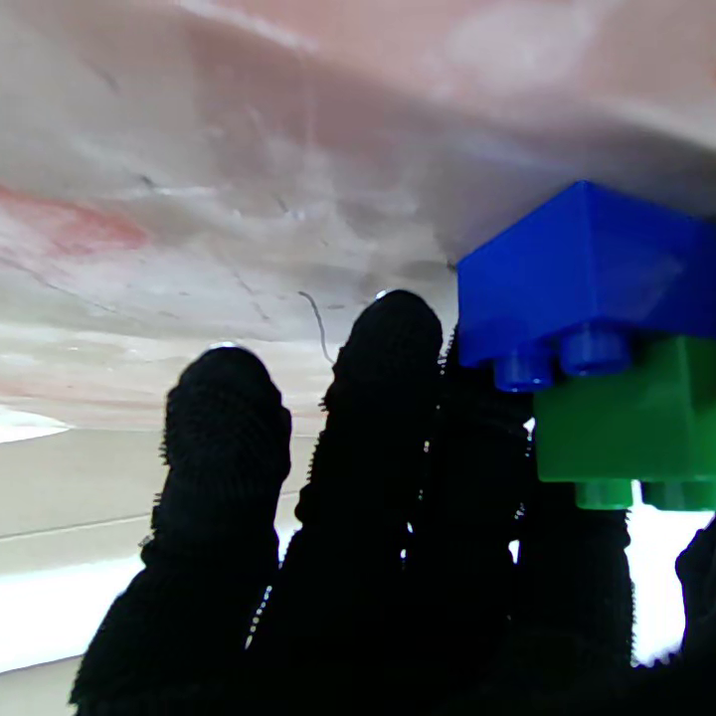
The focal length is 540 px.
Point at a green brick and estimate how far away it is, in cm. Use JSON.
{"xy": [679, 424], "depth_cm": 7.2}
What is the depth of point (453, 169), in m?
0.070
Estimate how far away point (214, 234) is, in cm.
8.8
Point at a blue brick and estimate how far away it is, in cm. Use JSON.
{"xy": [609, 271], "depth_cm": 6.7}
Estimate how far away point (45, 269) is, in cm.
10.2
